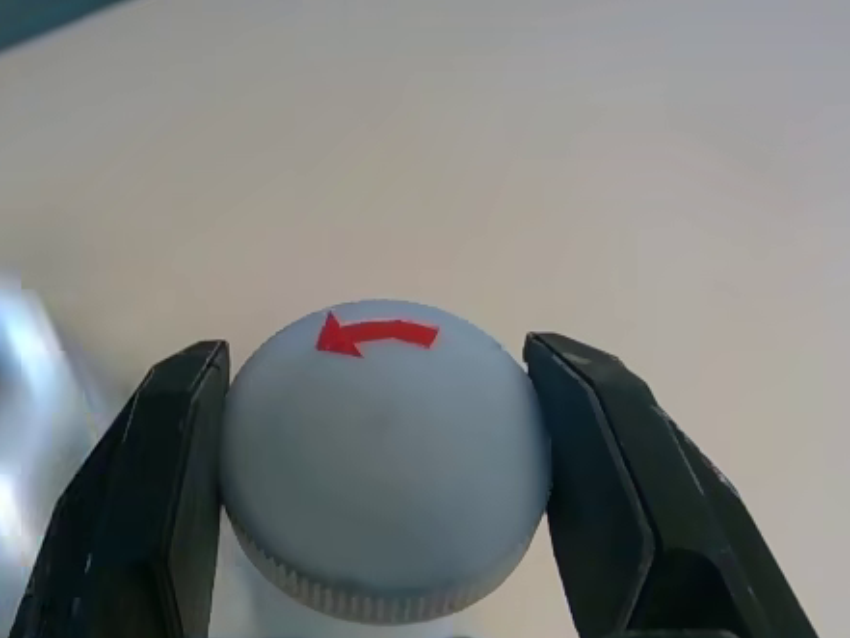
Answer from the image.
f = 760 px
Question: Tell me how wide the round grey cap is. In centimeters, please. Roughly is fine. Digits only.
Answer: 5

Question: Checking: how far is the round grey cap from my camera right now in centimeters? Roughly is fine. Digits only.
Answer: 11

